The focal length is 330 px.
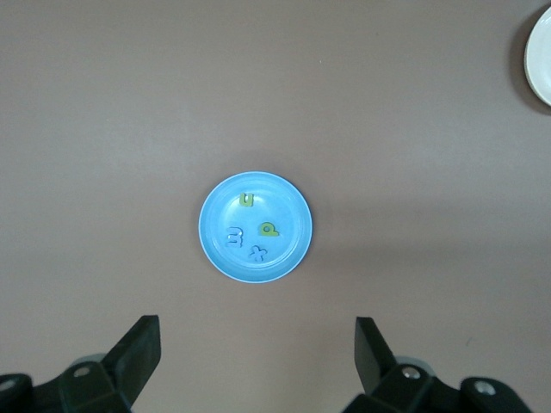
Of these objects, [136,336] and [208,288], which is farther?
[208,288]

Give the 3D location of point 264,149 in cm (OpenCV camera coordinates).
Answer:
(-2.4, -11.0, 60.2)

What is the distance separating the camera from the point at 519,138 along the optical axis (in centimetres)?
61.0

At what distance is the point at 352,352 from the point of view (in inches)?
25.29

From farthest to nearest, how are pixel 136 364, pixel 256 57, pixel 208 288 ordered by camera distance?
pixel 208 288, pixel 256 57, pixel 136 364

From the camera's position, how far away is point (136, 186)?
603 millimetres

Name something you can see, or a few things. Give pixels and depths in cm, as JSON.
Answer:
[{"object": "blue plate", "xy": [288, 207], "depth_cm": 60.7}]

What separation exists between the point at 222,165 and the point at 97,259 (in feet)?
0.954

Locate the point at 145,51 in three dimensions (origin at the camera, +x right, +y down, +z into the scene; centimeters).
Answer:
(-23.4, -27.9, 58.1)

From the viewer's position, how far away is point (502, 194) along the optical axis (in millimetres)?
620

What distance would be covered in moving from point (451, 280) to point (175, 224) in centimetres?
53.1

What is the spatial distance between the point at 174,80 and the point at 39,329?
0.529 meters

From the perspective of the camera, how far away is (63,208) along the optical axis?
604mm

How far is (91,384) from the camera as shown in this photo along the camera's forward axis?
0.325 feet

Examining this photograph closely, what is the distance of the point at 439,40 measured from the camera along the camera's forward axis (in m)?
0.591

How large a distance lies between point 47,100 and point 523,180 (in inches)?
34.59

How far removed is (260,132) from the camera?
0.599 metres

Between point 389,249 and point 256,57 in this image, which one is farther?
point 389,249
